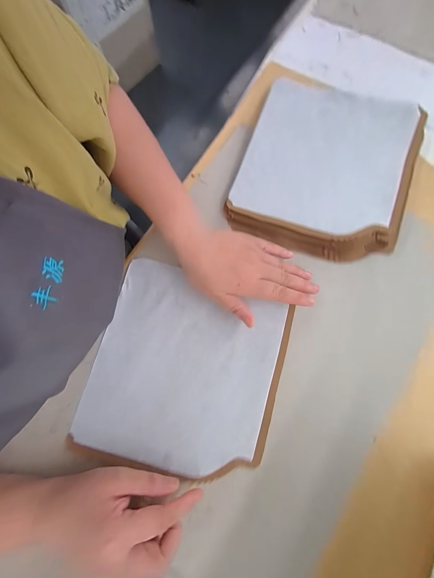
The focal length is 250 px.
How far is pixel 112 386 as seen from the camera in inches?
11.47

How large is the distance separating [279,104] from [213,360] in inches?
14.70

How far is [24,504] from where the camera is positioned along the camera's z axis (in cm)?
21.4

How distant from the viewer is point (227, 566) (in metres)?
0.24

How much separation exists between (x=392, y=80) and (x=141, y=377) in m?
0.59

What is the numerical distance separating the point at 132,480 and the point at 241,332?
18.8 centimetres

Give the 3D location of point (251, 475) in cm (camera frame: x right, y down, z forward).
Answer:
(3.7, 20.7, 26.3)

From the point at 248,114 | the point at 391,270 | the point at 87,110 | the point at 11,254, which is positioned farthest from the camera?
the point at 248,114

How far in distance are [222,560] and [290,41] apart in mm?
727

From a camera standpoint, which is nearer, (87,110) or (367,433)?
(87,110)

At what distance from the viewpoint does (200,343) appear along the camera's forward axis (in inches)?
11.98

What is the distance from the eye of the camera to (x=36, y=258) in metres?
0.17

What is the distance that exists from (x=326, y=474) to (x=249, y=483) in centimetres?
8.7

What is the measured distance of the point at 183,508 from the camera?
0.744ft

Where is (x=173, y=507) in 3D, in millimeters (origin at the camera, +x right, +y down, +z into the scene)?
(-41, 206, 222)

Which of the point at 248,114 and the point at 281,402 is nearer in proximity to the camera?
the point at 281,402

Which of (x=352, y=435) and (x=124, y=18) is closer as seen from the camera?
(x=352, y=435)

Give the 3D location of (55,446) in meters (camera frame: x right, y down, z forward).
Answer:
(-0.181, 0.178, 0.270)

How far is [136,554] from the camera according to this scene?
0.20 metres

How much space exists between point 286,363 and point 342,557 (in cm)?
20.5

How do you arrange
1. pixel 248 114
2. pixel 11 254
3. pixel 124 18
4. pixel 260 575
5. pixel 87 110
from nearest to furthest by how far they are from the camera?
pixel 11 254 < pixel 87 110 < pixel 260 575 < pixel 248 114 < pixel 124 18

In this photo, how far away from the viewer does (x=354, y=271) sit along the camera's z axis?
13.15 inches

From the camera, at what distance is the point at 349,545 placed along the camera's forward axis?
0.25 metres
